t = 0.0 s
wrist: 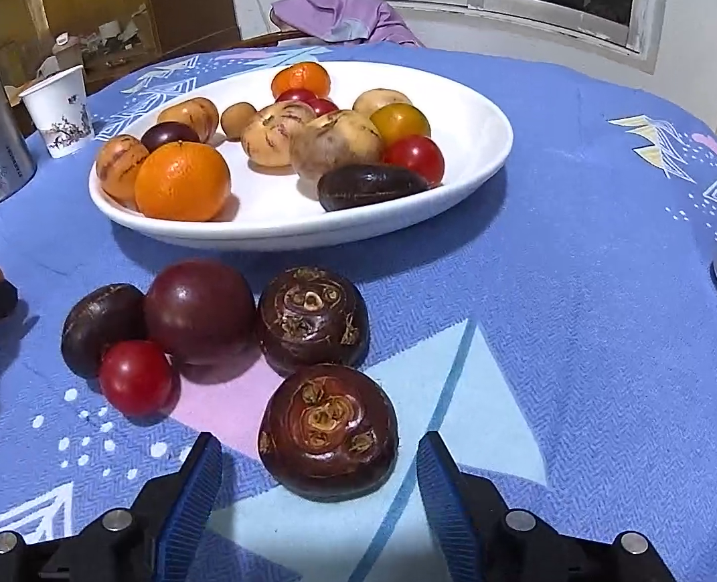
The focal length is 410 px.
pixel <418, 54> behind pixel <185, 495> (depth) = 366 mm
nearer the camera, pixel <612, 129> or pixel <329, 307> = pixel <329, 307>
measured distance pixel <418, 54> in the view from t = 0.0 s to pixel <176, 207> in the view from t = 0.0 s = 405 mm
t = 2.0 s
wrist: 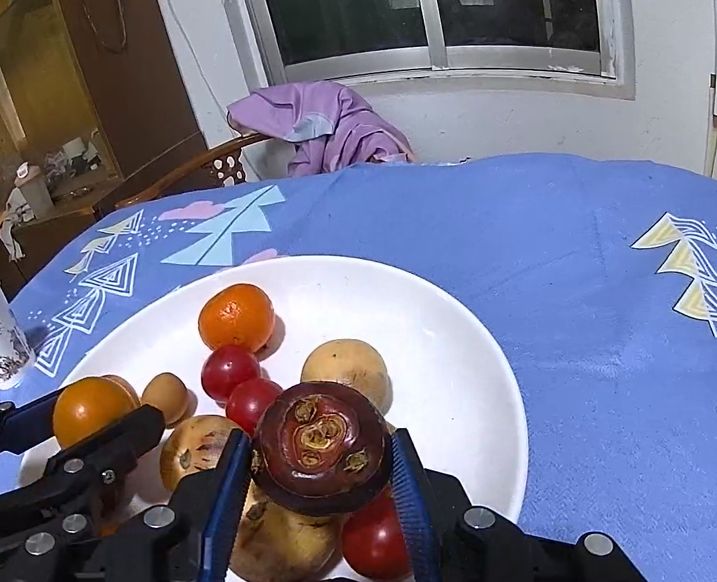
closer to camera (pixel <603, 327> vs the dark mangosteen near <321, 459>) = the dark mangosteen near <321, 459>
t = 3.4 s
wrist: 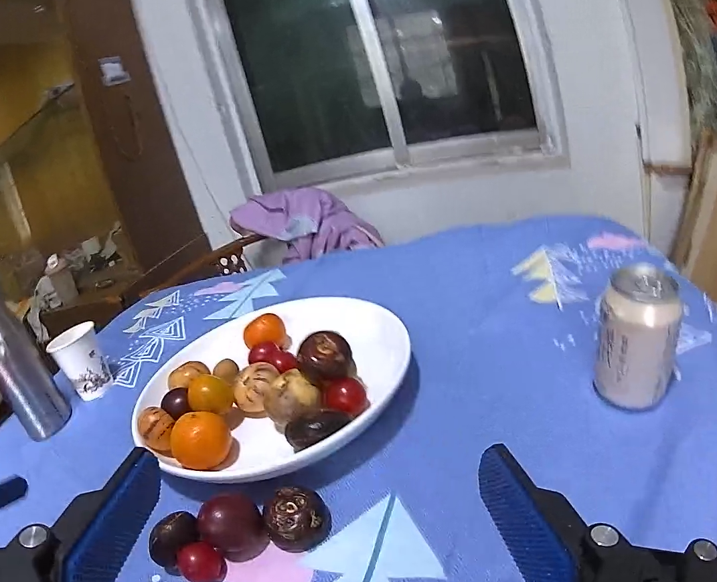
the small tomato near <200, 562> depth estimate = 191 mm
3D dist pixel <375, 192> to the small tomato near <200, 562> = 1345 mm
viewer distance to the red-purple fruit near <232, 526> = 204 mm
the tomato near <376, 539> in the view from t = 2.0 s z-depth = 117 mm
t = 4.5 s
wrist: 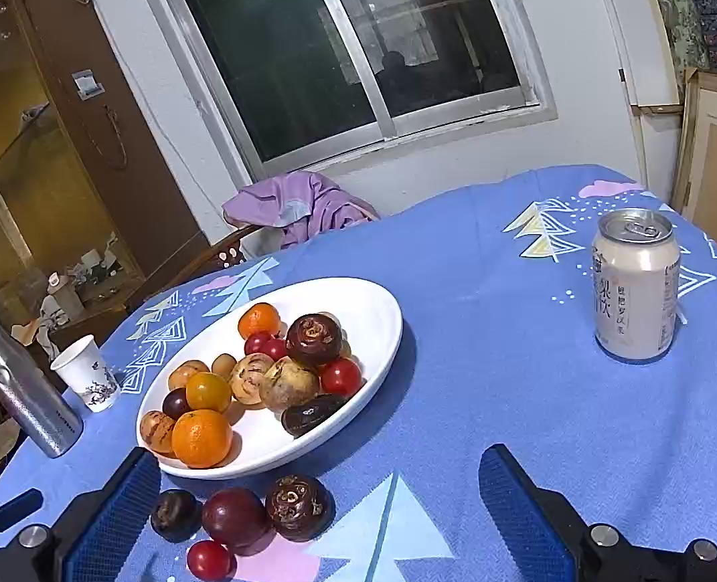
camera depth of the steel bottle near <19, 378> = 350 mm
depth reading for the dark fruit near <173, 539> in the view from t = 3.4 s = 198 mm
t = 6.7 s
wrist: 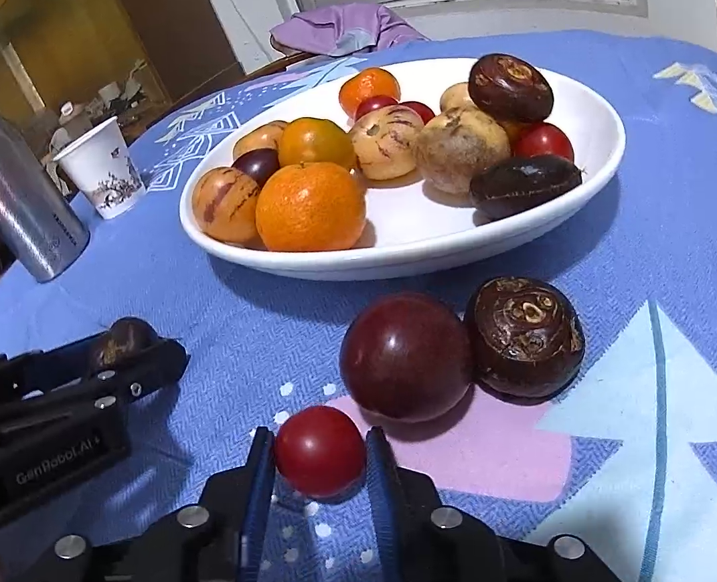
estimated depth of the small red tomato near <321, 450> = 107 mm
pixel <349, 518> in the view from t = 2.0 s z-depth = 128 mm
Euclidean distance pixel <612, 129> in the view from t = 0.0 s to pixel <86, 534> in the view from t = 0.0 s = 444 mm
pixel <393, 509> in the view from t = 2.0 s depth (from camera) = 124 mm
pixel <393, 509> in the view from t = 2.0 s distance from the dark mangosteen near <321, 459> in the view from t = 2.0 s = 41 mm
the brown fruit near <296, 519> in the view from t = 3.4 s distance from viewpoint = 214 mm
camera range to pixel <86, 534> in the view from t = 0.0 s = 58 mm
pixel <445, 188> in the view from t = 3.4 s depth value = 1369 mm
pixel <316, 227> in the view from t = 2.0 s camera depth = 352 mm
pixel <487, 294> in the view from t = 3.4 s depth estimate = 448 mm
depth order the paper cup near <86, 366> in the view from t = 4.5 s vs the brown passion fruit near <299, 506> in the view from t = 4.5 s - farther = the paper cup
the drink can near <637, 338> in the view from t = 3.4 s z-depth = 225 mm
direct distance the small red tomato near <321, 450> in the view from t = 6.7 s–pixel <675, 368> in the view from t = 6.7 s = 127 mm
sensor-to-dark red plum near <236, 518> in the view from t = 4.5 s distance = 208 mm
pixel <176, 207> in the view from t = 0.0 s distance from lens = 172 mm
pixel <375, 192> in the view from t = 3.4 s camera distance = 1427 mm
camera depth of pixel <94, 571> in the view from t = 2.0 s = 52 mm
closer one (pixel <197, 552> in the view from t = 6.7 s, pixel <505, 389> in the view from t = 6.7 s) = pixel <197, 552> in the view from t = 6.7 s
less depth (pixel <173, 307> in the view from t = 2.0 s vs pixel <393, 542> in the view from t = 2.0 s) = pixel <393, 542> in the view from t = 2.0 s
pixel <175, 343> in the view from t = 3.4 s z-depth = 520 mm
